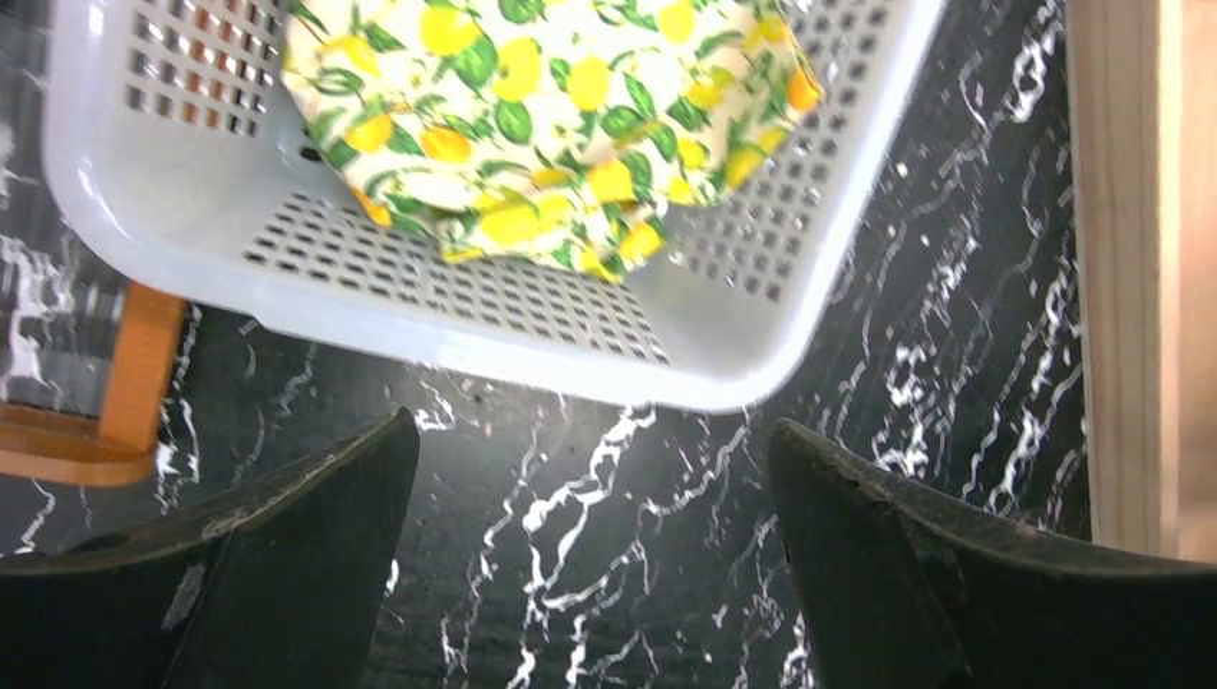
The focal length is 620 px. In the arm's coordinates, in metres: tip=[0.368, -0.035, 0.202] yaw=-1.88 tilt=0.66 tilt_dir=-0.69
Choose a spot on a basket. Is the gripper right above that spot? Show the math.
Basket: at (200, 197)
Going straight down, the gripper lands at: (531, 344)
Error right in the picture ≈ -0.109 m
Error up in the picture ≈ 0.051 m
Picture right, in the arm's axes = (cos(yaw), sin(yaw)) = (cos(-1.88), sin(-1.88)) = (-0.304, -0.953)
Picture up, in the arm's axes = (-sin(yaw), cos(yaw)) = (0.953, -0.304)
Move = error right * picture right + error up * picture up = -0.109 * (-0.304, -0.953) + 0.051 * (0.953, -0.304) = (0.082, 0.088) m
Goal = tip + move = (0.368, -0.035) + (0.082, 0.088) = (0.450, 0.053) m
Length of the move = sqrt(0.082^2 + 0.088^2) = 0.120 m
Lined up (within 0.02 m)? 0.120 >= 0.02, so no
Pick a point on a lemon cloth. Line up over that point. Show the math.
Lemon cloth: at (517, 118)
Going straight down, the gripper lands at: (531, 344)
Error right in the picture ≈ 0.012 m (measured in the arm's xy plane; from this camera angle, the point appears left of the landing spot)
Error up in the picture ≈ 0.083 m
Picture right, in the arm's axes = (cos(yaw), sin(yaw)) = (cos(-1.88), sin(-1.88)) = (-0.304, -0.953)
Picture up, in the arm's axes = (-sin(yaw), cos(yaw)) = (0.953, -0.304)
Move = error right * picture right + error up * picture up = 0.012 * (-0.304, -0.953) + 0.083 * (0.953, -0.304) = (0.075, -0.037) m
Goal = tip + move = (0.368, -0.035) + (0.075, -0.037) = (0.443, -0.072) m
Length of the move = sqrt(0.075^2 + (-0.037)^2) = 0.084 m
Lined up to begin with (within 0.02 m)? 0.084 >= 0.02, so no
